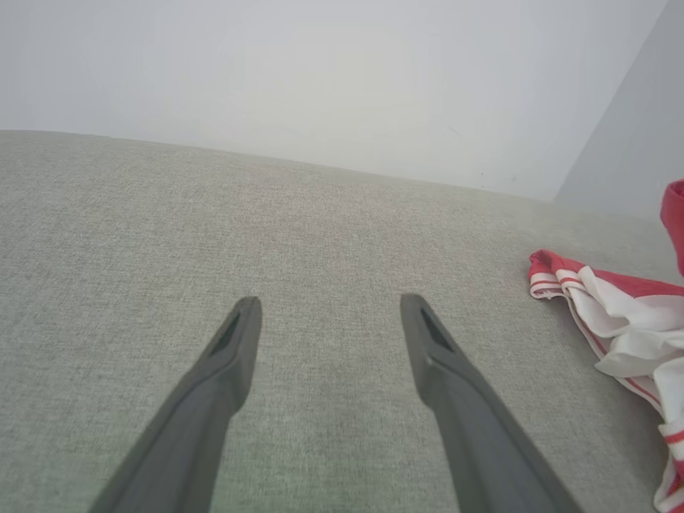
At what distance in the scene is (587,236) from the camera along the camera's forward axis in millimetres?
352

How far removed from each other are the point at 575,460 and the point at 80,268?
291mm

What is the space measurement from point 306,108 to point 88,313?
17.64 inches

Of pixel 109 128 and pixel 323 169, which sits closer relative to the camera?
pixel 323 169

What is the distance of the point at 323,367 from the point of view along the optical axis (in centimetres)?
18.3

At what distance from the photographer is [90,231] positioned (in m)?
0.234

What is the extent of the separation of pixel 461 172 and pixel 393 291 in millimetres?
472

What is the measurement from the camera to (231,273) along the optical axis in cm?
22.2

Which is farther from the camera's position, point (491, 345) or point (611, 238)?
point (611, 238)

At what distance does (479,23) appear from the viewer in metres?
0.484

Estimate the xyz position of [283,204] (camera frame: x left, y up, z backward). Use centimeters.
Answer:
(5.1, 4.6, -29.9)

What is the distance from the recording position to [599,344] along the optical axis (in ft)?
0.703

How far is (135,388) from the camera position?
0.525 feet

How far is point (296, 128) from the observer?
0.554 m

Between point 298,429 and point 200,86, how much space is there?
0.515m

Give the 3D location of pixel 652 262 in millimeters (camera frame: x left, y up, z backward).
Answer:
(-302, -6, -335)

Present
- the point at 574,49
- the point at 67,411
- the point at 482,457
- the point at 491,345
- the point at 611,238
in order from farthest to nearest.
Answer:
1. the point at 574,49
2. the point at 611,238
3. the point at 491,345
4. the point at 67,411
5. the point at 482,457

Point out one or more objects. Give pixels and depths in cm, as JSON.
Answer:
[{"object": "garment", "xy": [680, 342], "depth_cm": 17.7}]
